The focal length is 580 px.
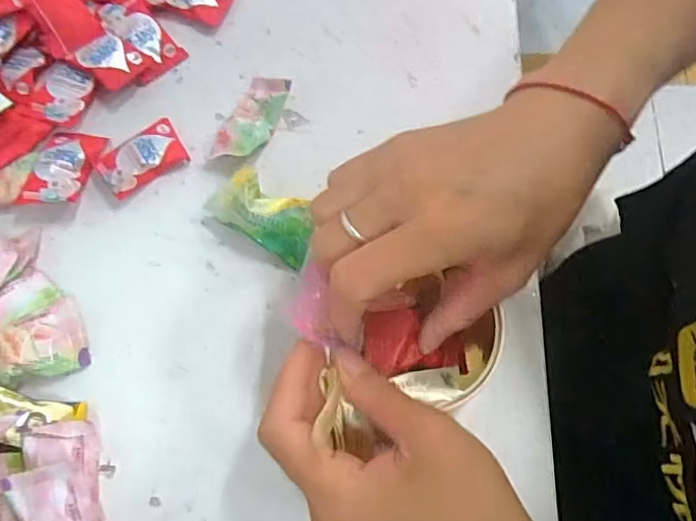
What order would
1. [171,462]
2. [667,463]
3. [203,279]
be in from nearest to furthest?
[667,463], [171,462], [203,279]

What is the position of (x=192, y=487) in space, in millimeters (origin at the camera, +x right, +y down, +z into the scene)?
(-79, 115, 297)

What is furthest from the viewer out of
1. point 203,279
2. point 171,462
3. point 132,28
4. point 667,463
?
point 132,28

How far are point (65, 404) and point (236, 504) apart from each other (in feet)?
0.343

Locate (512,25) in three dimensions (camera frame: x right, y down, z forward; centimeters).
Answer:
(10.9, -15.6, 38.7)

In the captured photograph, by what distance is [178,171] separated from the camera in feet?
1.159

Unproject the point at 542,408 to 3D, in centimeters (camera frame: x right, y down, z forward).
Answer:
(10.2, 7.8, 30.5)

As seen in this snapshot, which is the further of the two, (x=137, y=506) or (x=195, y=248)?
(x=195, y=248)

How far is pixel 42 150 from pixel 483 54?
0.283 meters

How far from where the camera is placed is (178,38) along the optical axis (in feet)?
1.260

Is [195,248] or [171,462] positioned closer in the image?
[171,462]

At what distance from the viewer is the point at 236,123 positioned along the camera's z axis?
34.3 centimetres

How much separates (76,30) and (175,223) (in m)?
0.147

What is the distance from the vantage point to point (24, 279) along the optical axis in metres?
0.327

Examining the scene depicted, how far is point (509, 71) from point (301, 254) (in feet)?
0.598

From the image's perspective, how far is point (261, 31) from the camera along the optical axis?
0.391 meters

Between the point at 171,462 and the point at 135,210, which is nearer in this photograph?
the point at 171,462

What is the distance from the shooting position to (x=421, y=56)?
379 mm

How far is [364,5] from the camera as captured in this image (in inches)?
15.46

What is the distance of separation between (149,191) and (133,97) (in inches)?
2.72

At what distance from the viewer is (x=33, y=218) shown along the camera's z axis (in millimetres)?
351

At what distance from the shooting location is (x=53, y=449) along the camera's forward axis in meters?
0.287

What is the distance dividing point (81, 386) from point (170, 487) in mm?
73
